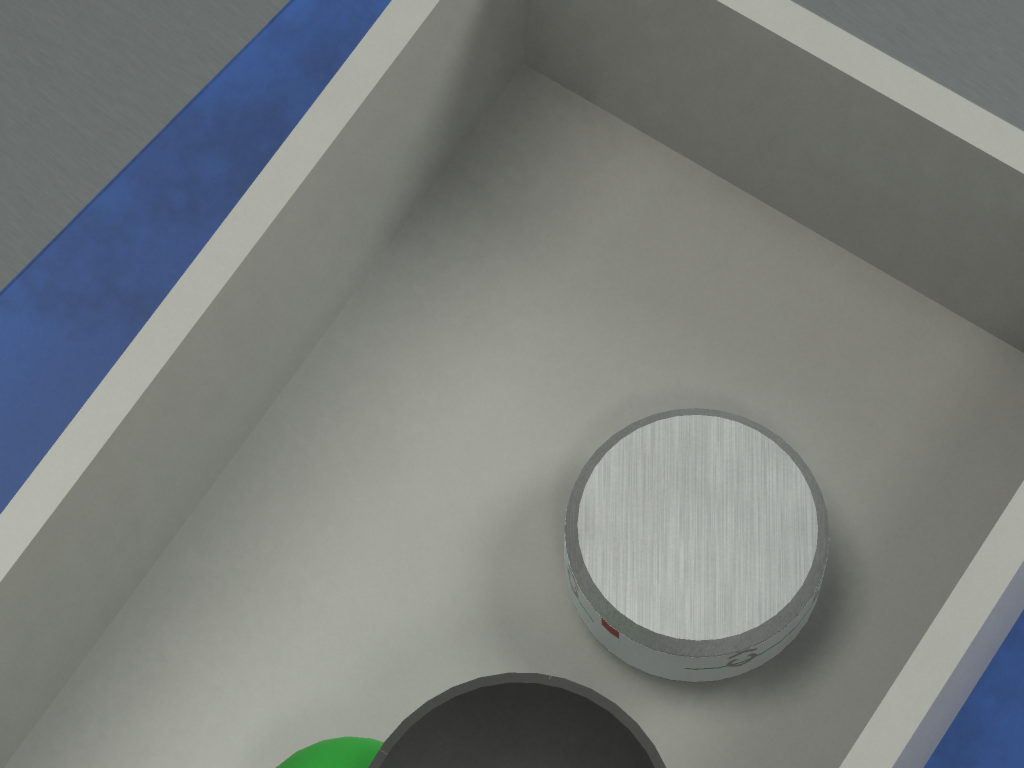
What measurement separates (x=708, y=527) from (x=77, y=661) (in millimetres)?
209

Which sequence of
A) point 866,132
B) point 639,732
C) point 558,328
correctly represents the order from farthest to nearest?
point 558,328 > point 866,132 > point 639,732

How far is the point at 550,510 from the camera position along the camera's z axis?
113.7cm

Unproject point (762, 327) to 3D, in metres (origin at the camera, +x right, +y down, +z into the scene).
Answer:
(0.085, -0.019, 1.162)

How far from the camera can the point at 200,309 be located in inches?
40.88

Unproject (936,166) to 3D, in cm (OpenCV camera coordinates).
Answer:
(13.4, -6.9, 108.4)

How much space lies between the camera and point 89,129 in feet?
7.089

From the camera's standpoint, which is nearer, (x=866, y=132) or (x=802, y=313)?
(x=866, y=132)

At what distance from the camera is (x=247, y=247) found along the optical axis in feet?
3.432

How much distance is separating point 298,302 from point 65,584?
0.413ft

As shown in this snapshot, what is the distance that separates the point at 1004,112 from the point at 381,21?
114.2cm

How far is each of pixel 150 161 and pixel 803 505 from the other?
26.4 cm

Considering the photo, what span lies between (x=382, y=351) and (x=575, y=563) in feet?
0.373

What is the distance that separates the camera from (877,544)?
3.714 feet

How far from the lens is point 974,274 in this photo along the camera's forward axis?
1131 mm

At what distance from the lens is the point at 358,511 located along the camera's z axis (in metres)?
1.138

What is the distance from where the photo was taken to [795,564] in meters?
1.092

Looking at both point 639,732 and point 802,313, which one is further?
point 802,313

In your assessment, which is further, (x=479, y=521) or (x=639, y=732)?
(x=479, y=521)

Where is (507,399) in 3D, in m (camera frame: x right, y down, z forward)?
(-0.002, 0.005, 1.153)

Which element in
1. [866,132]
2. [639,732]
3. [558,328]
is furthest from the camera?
[558,328]

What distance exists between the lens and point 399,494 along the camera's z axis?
1.140 m

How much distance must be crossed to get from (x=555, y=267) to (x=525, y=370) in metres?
0.040
